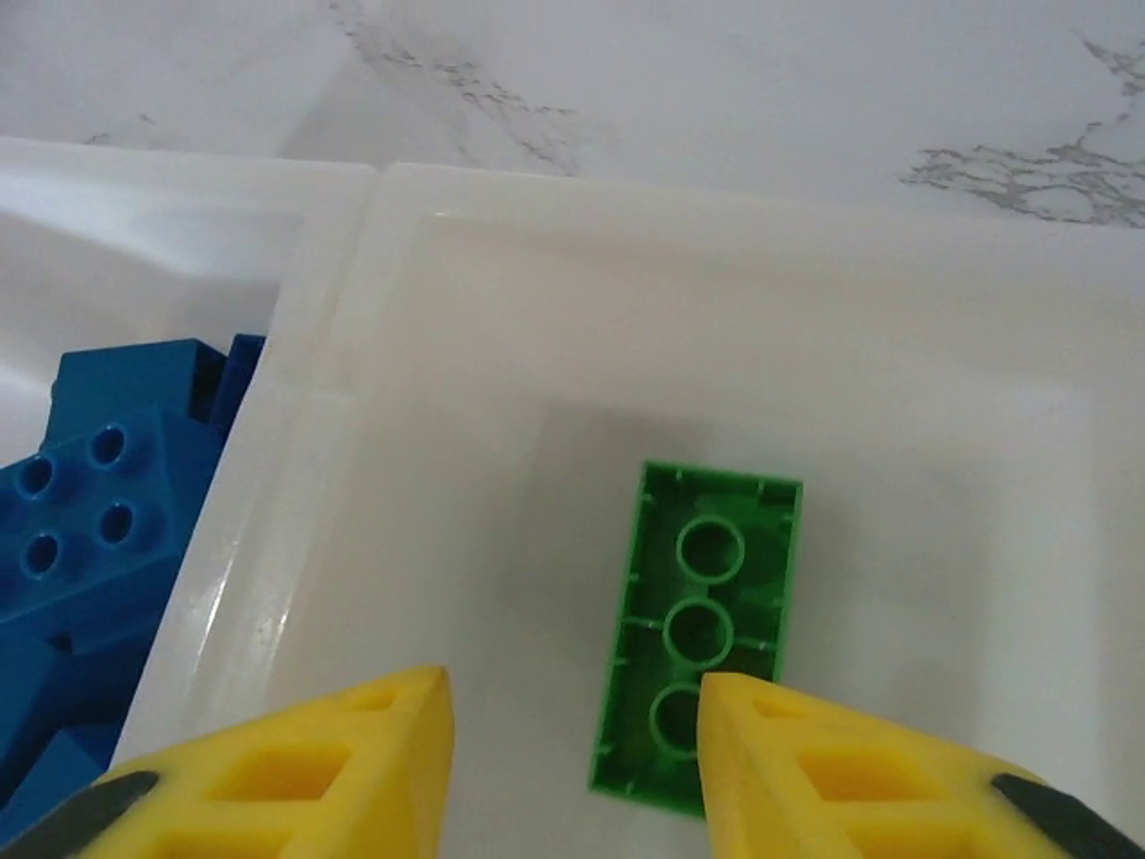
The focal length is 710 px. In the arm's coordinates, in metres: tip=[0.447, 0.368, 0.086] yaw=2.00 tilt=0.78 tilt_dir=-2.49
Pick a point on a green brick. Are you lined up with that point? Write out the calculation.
Green brick: pixel (709, 571)
Spot straight below the gripper: (620, 699)
Gap right in the image ≈ 0.017 m
Gap up in the image ≈ 0.023 m
Image right, in the arm's axes = (cos(yaw), sin(yaw)) = (cos(2.00), sin(2.00)) = (-0.416, 0.909)
Image up, in the arm's axes = (-sin(yaw), cos(yaw)) = (-0.909, -0.416)
Move = gap right * image right + gap up * image up = 0.017 * (-0.416, 0.909) + 0.023 * (-0.909, -0.416) = (-0.028, 0.006) m
New position = tip + move = (0.447, 0.368) + (-0.028, 0.006) = (0.419, 0.374) m
Distance to move = sqrt((-0.028)^2 + 0.006^2) = 0.029 m
Lined up (within 0.02 m)? 0.029 >= 0.02, so no
